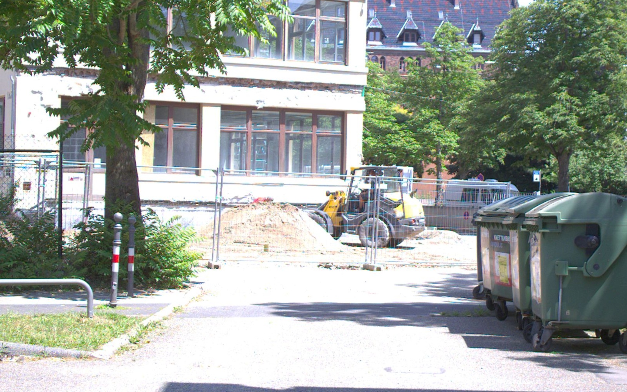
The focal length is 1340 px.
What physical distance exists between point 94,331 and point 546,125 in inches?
1967

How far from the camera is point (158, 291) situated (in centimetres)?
1834

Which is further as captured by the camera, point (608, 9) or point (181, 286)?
point (608, 9)

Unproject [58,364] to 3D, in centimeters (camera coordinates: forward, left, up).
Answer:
(1069, 204, -133)

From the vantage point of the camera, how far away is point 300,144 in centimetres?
5571

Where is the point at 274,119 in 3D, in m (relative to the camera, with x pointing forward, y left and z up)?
(54.20, 1.58, 3.08)

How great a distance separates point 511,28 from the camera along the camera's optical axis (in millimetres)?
61117

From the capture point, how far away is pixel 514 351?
12.4 metres

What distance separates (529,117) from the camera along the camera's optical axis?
57.7m

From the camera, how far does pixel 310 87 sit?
162ft

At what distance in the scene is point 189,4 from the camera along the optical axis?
16519mm

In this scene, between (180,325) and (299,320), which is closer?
(180,325)

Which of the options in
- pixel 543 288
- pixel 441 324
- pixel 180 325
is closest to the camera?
pixel 543 288

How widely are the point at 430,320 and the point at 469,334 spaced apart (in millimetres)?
1631

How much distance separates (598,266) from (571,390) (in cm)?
217

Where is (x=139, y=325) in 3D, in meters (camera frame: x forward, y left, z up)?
(13.03, 1.69, -1.25)

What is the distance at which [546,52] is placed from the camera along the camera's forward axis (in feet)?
194

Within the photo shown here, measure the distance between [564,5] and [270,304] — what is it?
41.9 metres

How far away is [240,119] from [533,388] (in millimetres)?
45374

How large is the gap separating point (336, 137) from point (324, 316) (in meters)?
34.2

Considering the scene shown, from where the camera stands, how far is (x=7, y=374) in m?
10.1

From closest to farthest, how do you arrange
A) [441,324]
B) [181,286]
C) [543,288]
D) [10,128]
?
[543,288], [441,324], [181,286], [10,128]

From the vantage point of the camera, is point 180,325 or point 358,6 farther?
point 358,6
